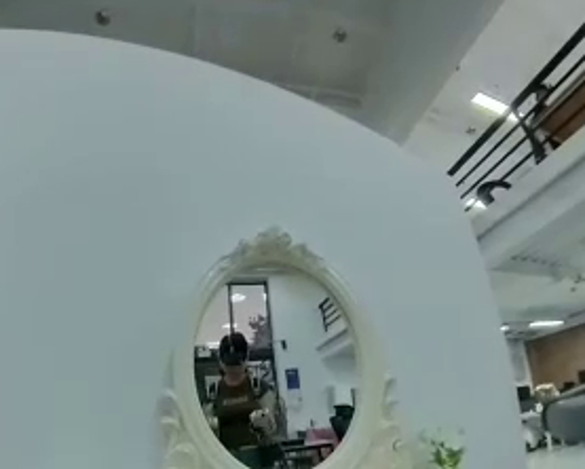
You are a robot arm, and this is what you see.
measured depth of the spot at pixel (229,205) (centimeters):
100.7
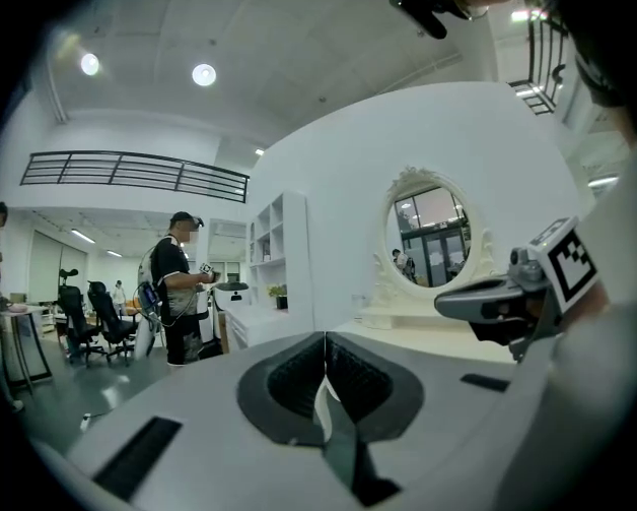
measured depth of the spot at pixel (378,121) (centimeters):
89.6
